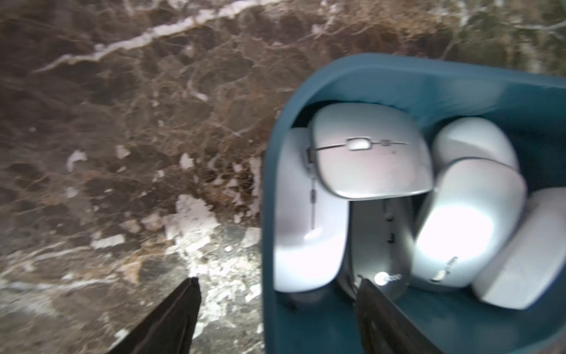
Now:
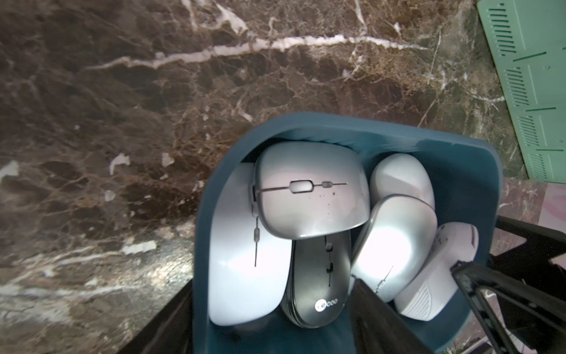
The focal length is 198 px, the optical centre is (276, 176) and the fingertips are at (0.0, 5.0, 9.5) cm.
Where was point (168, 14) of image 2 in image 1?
[102, 4]
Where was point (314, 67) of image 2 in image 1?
[274, 29]
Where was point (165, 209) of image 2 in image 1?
[127, 202]
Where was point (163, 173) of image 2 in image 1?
[120, 166]
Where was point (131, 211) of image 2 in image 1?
[95, 206]
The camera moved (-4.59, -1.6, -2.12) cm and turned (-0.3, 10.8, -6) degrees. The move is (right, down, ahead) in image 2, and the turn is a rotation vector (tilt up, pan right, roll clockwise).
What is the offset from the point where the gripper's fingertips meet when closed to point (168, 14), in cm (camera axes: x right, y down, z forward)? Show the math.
Same point in image 1: (102, 4)
Lens distortion: small
Corrected for the turn = (102, 4) rotated by (0.3, -10.8, 6) degrees = (46, -58)
Shift in x = 46 - 168 = -122 px
Pixels from centre = 46 - 276 = -230 px
Depth = (focal length × move right - pixels from centre × move ahead) / shift = (198 × (-4.59) - (-230) × (-2.12)) / (-122) = (-908.82 - 487.6) / (-122) = -1396.42 / (-122) = 11.4 cm
Right of the camera ≈ -6.1 cm
Down from the camera ≈ -8.7 cm
From the fingertips = (right, down, depth) - fingertips = (-6.1, -8.7, 11.4) - (0.0, 5.0, 9.5) = (-6.1, -13.7, 1.9) cm
Between the fingers? no
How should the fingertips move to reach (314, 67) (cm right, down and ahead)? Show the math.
Same point in image 1: (274, 29)
Lens distortion: small
Corrected for the turn = (274, 29) rotated by (0.3, -10.8, 6) degrees = (252, 24)
Shift in x = 252 - 314 = -62 px
Pixels from centre = 252 - 276 = -24 px
Depth = (focal length × move right - pixels from centre × move ahead) / shift = (198 × (-4.59) - (-24) × (-2.12)) / (-62) = (-908.82 - 50.88) / (-62) = -959.7 / (-62) = 15.5 cm
Right of the camera ≈ 3.0 cm
Down from the camera ≈ -8.0 cm
From the fingertips = (right, down, depth) - fingertips = (3.0, -8.0, 15.5) - (0.0, 5.0, 9.5) = (3.0, -13.0, 6.0) cm
Between the fingers? no
